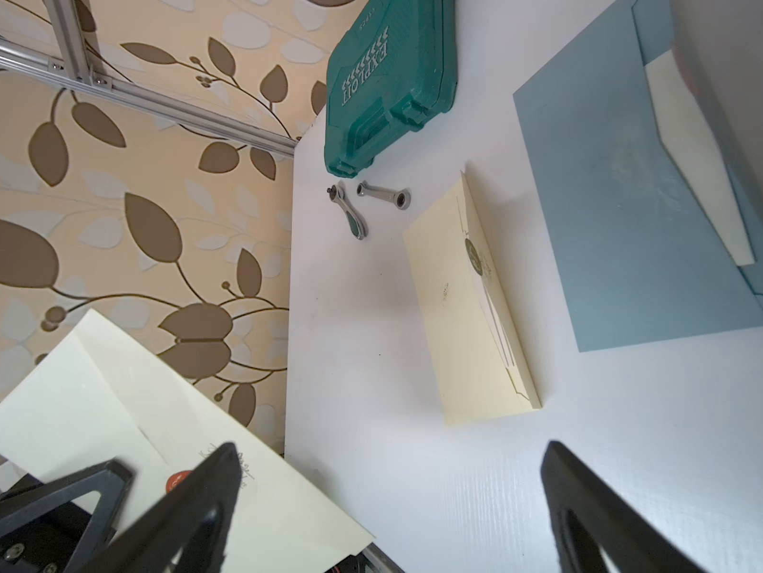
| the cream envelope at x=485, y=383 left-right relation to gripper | right |
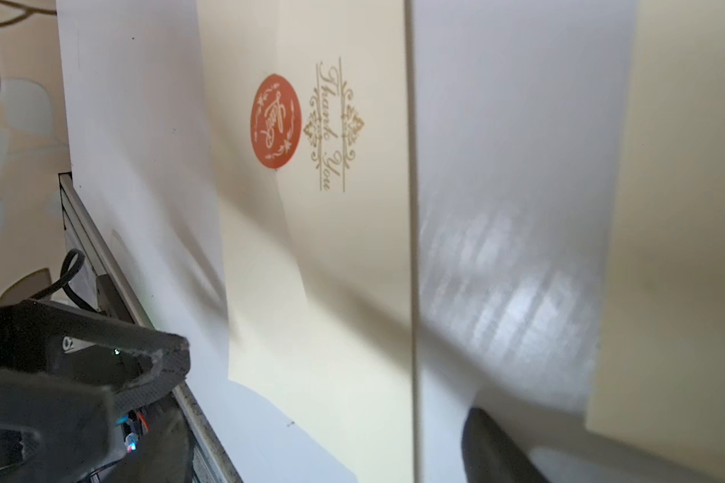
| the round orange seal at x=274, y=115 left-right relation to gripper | left |
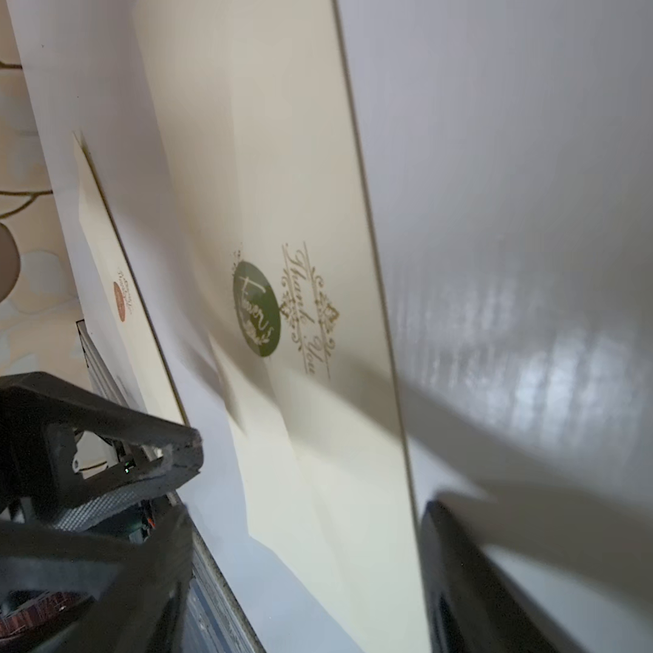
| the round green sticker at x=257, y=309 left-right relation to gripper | left |
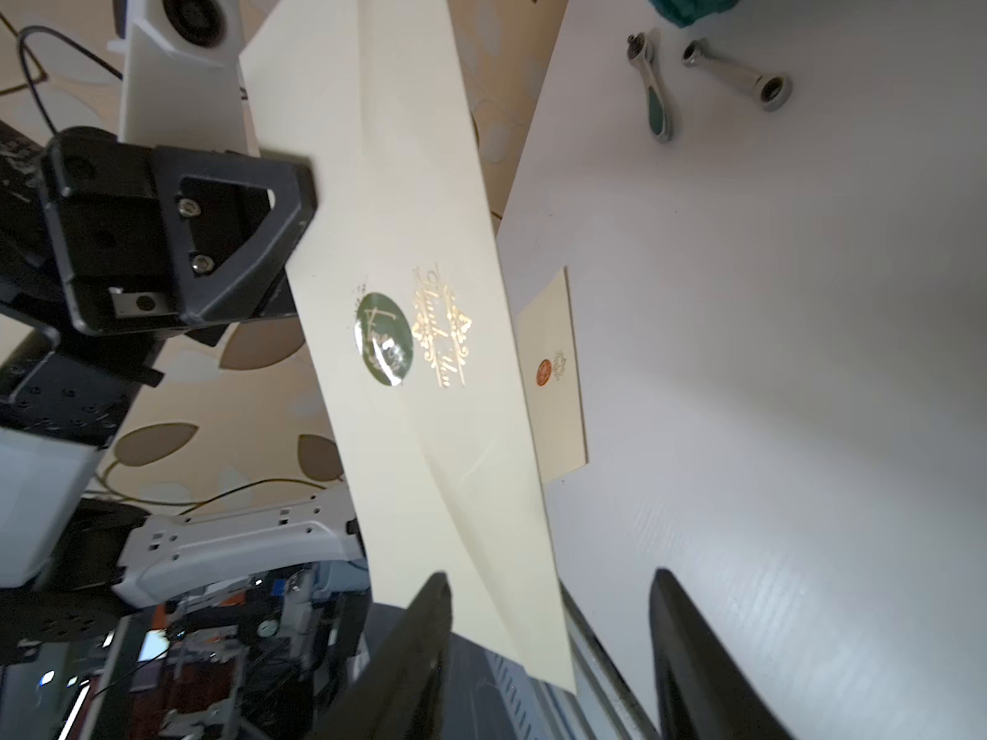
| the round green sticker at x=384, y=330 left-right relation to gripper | left |
